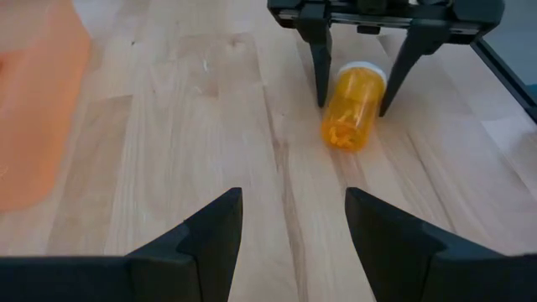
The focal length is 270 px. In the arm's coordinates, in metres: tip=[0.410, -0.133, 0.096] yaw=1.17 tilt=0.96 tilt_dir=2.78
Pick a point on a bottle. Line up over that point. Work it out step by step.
Bottle: at (351, 113)
Going straight down, the gripper lands at: (292, 261)
Error right in the image ≈ 0.050 m
Error up in the image ≈ 0.102 m
Image right, in the arm's axes = (cos(yaw), sin(yaw)) = (cos(1.17), sin(1.17)) = (0.390, 0.921)
Image up, in the arm's axes = (-sin(yaw), cos(yaw)) = (-0.921, 0.390)
Move = error right × image right + error up × image up = 0.050 × (0.390, 0.921) + 0.102 × (-0.921, 0.390) = (-0.074, 0.086) m
Goal = tip + move = (0.410, -0.133) + (-0.074, 0.086) = (0.336, -0.047) m
Distance to move = √((-0.074)² + 0.086²) = 0.113 m
Lined up before the move (within 0.02 m)? 0.113 ≥ 0.02, so no
